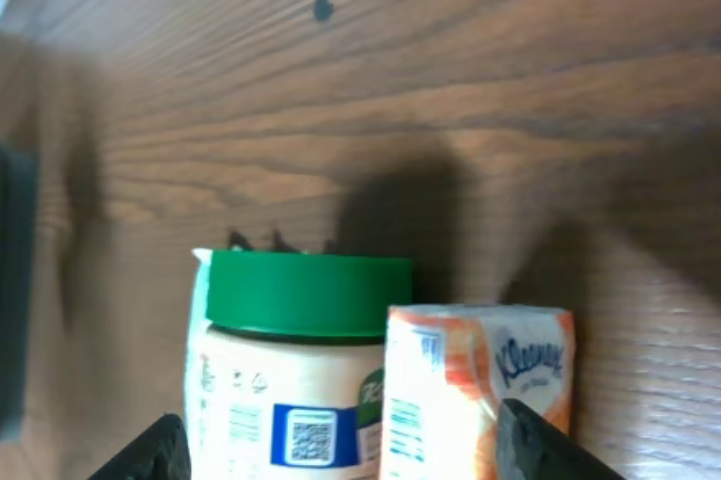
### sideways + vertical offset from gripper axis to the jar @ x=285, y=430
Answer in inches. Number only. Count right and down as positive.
[-0.5, 1.2]

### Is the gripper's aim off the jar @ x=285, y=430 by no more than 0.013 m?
no

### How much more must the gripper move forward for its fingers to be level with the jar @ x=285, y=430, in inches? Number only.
1.5

